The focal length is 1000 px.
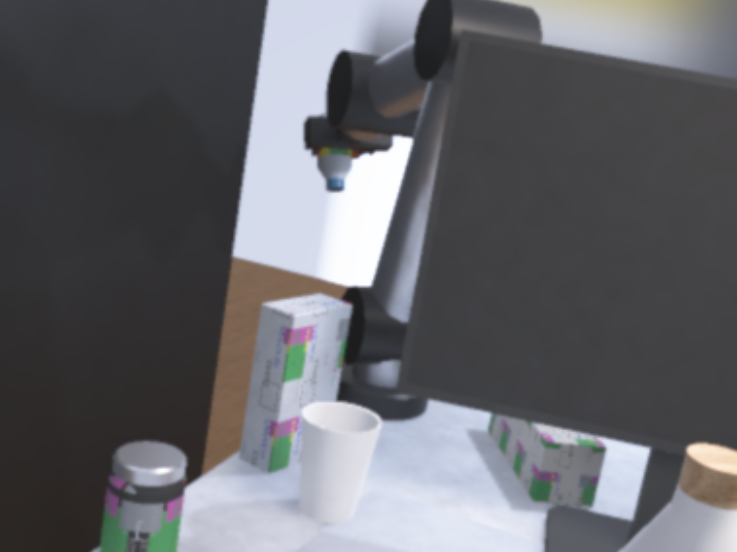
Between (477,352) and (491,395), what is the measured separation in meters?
0.045

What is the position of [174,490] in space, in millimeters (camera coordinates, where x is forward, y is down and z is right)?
(799, 170, -154)

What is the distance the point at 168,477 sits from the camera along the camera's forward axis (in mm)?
793

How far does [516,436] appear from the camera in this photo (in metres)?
1.159

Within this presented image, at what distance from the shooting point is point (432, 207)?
93.6 cm

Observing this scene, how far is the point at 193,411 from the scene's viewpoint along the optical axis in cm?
169.3

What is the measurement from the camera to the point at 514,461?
1155mm

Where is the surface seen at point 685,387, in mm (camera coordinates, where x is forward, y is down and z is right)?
(922, 105, 298)

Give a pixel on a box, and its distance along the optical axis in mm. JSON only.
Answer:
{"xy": [292, 376], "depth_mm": 1032}

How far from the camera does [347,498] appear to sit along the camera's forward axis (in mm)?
956

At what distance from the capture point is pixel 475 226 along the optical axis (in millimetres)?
931

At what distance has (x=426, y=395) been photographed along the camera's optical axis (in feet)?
3.194
